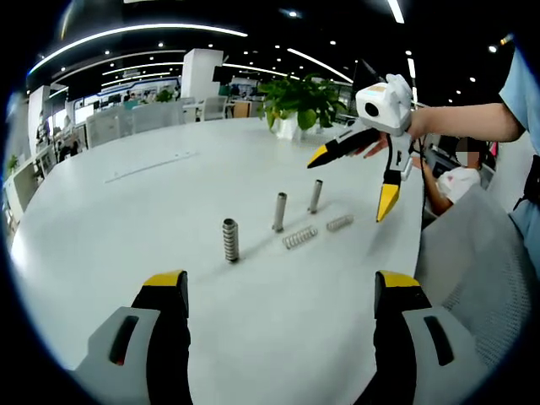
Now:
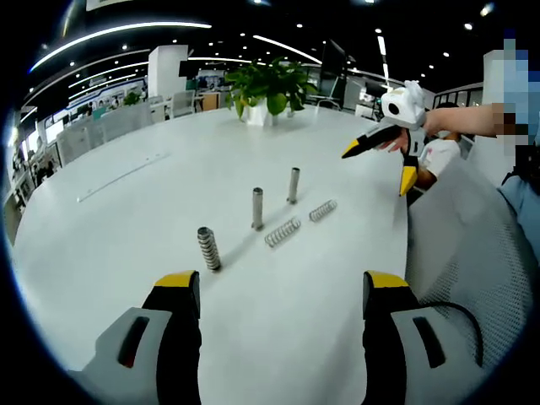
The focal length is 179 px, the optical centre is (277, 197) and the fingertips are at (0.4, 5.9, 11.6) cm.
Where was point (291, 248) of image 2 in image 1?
[307, 252]
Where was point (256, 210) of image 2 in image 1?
[279, 213]
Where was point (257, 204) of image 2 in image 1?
[280, 208]
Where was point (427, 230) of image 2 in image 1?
[436, 254]
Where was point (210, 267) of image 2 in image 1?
[228, 257]
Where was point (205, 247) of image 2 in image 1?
[228, 237]
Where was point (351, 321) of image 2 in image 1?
[361, 323]
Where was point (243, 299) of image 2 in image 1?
[255, 292]
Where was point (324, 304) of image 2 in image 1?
[333, 306]
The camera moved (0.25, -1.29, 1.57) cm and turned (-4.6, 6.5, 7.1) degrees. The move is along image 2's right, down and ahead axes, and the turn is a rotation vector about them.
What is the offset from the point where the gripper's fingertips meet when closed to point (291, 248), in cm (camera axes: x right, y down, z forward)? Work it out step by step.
Match in image 1: (307, 252)
Lens distortion: too large to triangulate
Depth ≈ 21.1 cm
Right of the camera ≈ 1.7 cm
Down from the camera ≈ 6.2 cm
From the fingertips = (right, down, depth) - fingertips = (1.7, 6.2, 21.1) - (0.4, 5.9, 11.6) = (1.3, 0.3, 9.5) cm
Between the fingers? no
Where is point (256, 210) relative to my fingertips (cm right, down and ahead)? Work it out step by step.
Match in image 1: (279, 213)
Lens distortion: too large to triangulate
Depth ≈ 21.5 cm
Right of the camera = (x - centre x) · depth / focal length = (256 - 277) · 21.5 / 179 = -2.5 cm
Down from the camera = (y - centre y) · depth / focal length = (210 - 197) · 21.5 / 179 = 1.6 cm
From the fingertips = (right, down, depth) - fingertips = (-2.5, 1.6, 21.5) - (0.4, 5.9, 11.6) = (-2.9, -4.3, 9.9) cm
Between the fingers? no
